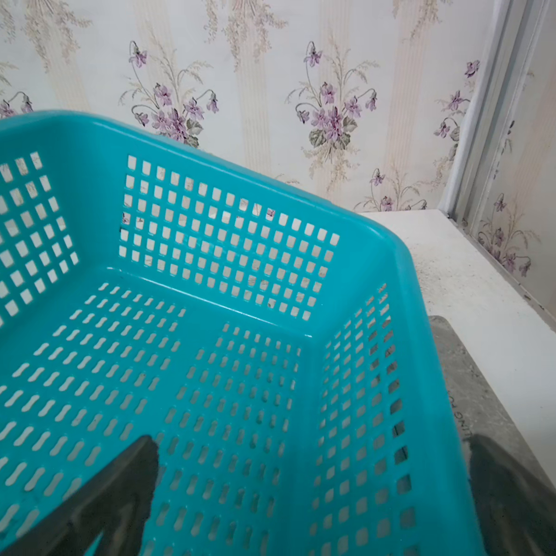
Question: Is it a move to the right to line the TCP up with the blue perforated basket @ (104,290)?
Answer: Nope.

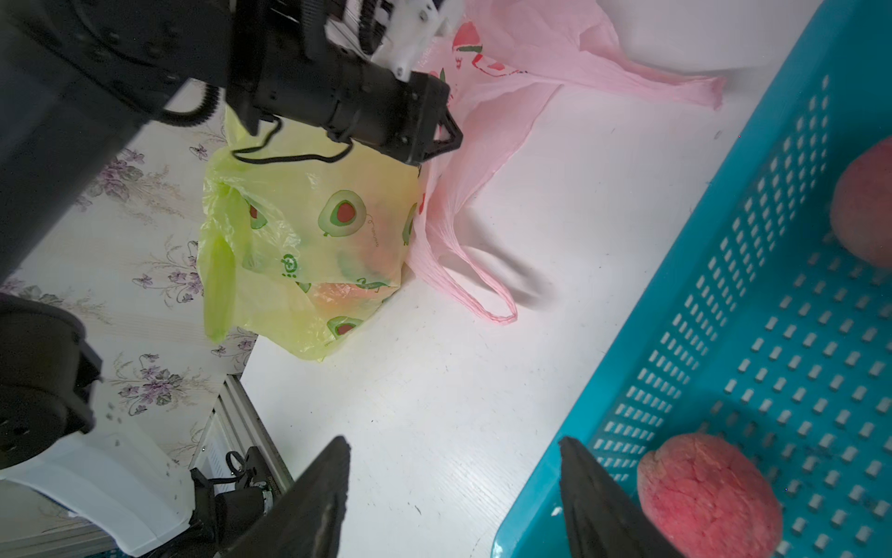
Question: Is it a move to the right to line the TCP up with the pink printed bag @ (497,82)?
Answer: Yep.

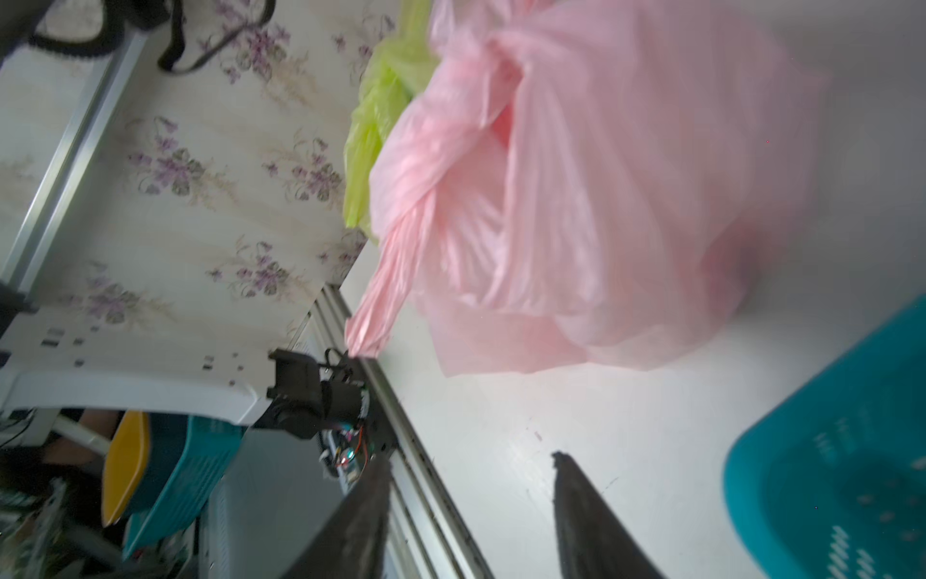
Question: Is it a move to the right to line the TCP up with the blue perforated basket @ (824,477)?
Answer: Yep.

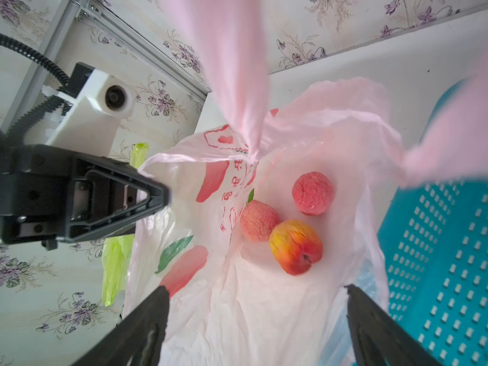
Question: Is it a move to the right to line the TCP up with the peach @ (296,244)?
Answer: Yep.

